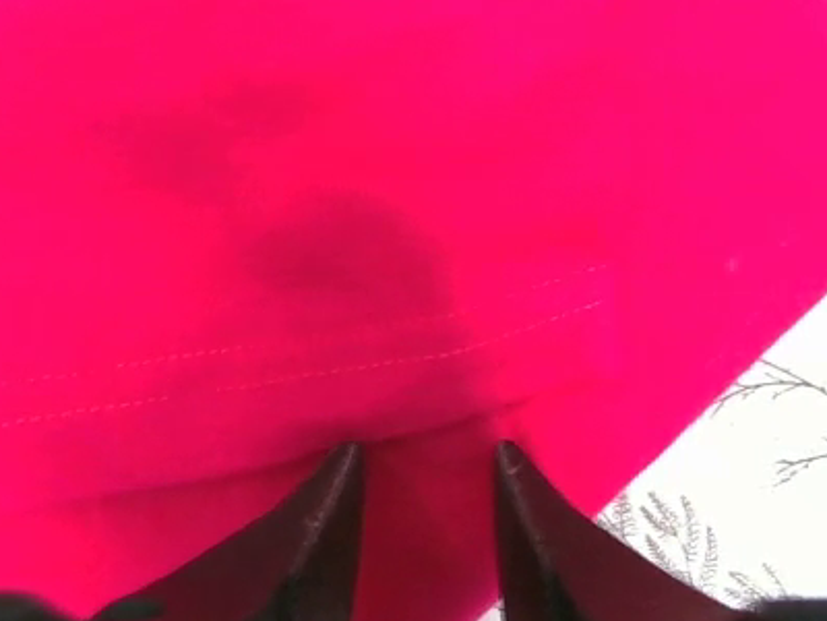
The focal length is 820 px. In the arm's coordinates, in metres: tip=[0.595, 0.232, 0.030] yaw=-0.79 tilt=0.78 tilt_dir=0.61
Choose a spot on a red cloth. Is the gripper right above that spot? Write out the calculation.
Red cloth: pixel (195, 168)
Where the gripper would land: (424, 457)
Gap right in the picture ≈ -0.039 m
Gap up in the picture ≈ 0.051 m
Picture right, in the arm's axes = (cos(yaw), sin(yaw)) = (cos(-0.79), sin(-0.79)) = (0.704, -0.710)
Picture up, in the arm's axes = (-sin(yaw), cos(yaw)) = (0.710, 0.704)
Move = gap right · picture right + gap up · picture up = -0.039 · (0.704, -0.710) + 0.051 · (0.710, 0.704) = (0.009, 0.064) m
Target = tip + move = (0.595, 0.232) + (0.009, 0.064) = (0.604, 0.296) m
Distance to move = √(0.009² + 0.064²) = 0.065 m
Lined up (within 0.02 m)? 0.065 ≥ 0.02, so no
